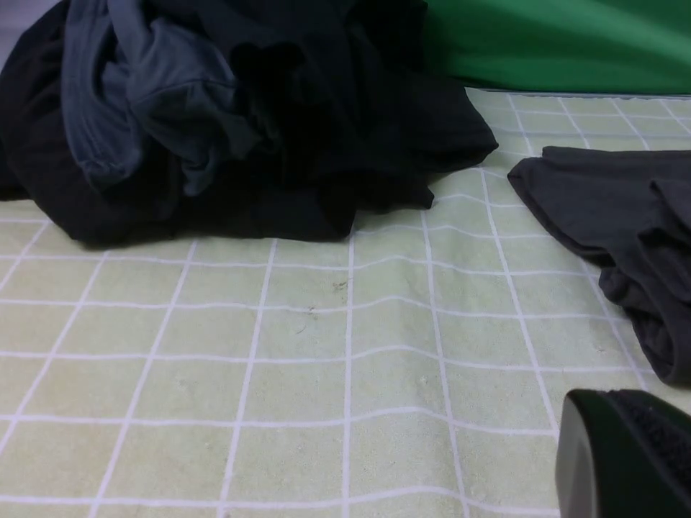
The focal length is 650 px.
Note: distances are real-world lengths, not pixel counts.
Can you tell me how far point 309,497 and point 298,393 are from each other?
0.057 meters

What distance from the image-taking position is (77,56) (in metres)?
0.369

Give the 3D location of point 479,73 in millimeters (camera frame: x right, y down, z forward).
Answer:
(128, -178, 621)

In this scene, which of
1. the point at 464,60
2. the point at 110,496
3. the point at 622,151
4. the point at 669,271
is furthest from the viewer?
the point at 464,60

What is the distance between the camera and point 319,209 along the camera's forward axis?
0.394 m

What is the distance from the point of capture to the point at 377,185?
0.419 metres

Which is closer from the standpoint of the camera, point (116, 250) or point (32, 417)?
point (32, 417)

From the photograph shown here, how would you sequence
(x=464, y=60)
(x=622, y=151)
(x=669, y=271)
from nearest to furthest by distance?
(x=669, y=271)
(x=622, y=151)
(x=464, y=60)

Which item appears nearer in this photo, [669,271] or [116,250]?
[669,271]

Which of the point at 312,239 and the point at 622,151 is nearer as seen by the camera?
the point at 312,239

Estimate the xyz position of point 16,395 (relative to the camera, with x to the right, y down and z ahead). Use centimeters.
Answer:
(-15.1, 6.3, 30.5)

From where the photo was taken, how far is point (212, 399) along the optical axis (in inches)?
11.94

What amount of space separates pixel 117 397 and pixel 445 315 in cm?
17.0

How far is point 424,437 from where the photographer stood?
281 millimetres

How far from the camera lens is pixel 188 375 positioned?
1.037ft

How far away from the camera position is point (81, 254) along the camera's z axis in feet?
1.300

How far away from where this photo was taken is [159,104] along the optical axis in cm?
34.3

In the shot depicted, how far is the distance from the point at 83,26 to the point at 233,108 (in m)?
0.109

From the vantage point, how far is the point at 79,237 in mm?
387

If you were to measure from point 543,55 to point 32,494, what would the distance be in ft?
1.797

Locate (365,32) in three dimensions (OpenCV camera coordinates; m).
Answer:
(0.012, -0.142, 0.409)

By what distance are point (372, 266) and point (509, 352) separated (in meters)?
0.099

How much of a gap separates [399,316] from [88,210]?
0.615 feet
